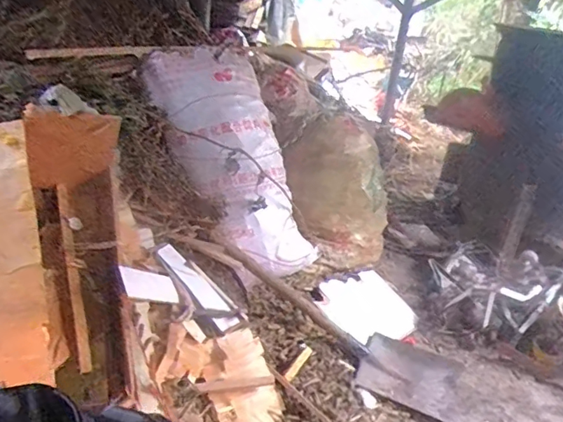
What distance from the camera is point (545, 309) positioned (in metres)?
1.563

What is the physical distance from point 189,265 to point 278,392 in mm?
402

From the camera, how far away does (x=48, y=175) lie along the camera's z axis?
1269 millimetres

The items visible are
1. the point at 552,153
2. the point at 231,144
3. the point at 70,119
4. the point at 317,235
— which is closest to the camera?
the point at 70,119

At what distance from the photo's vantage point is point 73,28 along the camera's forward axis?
173.9cm

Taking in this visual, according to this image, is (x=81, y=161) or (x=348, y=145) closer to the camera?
(x=81, y=161)

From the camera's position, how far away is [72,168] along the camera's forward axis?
1.261m

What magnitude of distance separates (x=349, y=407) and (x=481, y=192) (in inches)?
58.33

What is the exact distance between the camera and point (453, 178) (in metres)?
2.512

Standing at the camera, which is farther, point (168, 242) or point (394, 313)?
point (394, 313)

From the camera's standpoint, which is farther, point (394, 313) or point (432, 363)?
point (394, 313)

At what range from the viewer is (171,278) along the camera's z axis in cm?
125.4

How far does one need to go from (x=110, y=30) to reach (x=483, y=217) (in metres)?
1.838

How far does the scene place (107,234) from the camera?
1160mm

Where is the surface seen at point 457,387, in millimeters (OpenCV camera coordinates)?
(484, 487, 1402)

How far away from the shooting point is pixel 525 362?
152.9 centimetres

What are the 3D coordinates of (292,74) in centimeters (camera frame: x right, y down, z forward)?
(5.0, -63.5, 237.6)

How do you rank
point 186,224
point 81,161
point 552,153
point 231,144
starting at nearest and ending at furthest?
point 81,161 → point 186,224 → point 231,144 → point 552,153

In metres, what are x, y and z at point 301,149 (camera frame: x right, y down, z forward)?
(0.075, -0.229, 1.882)

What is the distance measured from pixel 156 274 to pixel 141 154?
0.396 metres

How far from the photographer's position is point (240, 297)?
1413 millimetres

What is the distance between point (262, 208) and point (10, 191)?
2.241ft

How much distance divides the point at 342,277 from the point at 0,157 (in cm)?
114.9
